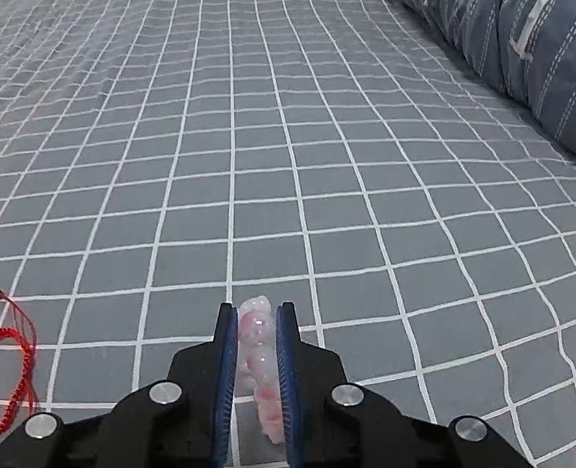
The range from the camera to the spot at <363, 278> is 23.9 centimeters.
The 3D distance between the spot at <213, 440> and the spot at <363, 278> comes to 18.3 centimeters.
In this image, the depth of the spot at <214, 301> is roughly 22.6 centimeters.
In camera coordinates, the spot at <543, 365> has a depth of 19.0 centimeters.
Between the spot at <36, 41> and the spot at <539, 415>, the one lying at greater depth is the spot at <36, 41>.
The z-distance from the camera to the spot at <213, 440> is 6.6 centimeters.
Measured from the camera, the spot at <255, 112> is 38.6 centimeters away.
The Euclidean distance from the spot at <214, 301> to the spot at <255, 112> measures 22.7 centimeters.
